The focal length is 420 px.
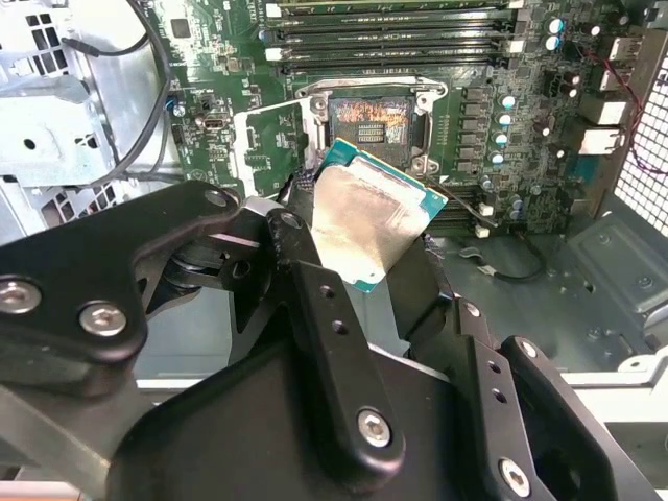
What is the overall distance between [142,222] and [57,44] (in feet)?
0.876

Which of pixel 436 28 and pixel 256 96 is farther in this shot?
pixel 256 96

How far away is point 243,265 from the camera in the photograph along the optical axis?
4.34 inches

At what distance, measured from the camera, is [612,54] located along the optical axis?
0.251 metres

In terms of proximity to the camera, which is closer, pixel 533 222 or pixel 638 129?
pixel 638 129

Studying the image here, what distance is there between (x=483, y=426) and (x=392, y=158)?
250 millimetres

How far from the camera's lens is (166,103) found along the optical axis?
0.939 feet

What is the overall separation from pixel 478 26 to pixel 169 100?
20.9 centimetres

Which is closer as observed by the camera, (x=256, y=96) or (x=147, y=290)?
(x=147, y=290)

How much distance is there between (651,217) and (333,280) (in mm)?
246

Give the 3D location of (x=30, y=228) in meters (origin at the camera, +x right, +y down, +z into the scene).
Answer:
(-0.185, -0.013, 0.251)

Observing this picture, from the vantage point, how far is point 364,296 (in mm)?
291

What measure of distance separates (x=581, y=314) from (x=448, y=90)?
0.171 metres

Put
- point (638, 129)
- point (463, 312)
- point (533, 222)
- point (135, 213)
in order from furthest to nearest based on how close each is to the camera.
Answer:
point (533, 222), point (638, 129), point (463, 312), point (135, 213)

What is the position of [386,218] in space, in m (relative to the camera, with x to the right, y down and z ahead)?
(0.019, -0.010, 0.144)

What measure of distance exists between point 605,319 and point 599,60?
16.1 cm

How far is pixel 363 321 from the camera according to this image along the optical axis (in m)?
0.270

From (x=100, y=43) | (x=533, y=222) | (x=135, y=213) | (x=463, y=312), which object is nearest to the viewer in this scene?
(x=135, y=213)

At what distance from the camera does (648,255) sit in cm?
24.0

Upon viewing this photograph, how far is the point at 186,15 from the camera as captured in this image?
0.840 ft

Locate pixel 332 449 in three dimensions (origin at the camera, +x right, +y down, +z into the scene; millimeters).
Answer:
(0, 29, 59)

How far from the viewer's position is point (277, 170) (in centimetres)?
31.4

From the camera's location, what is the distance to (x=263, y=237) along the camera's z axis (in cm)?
11.1
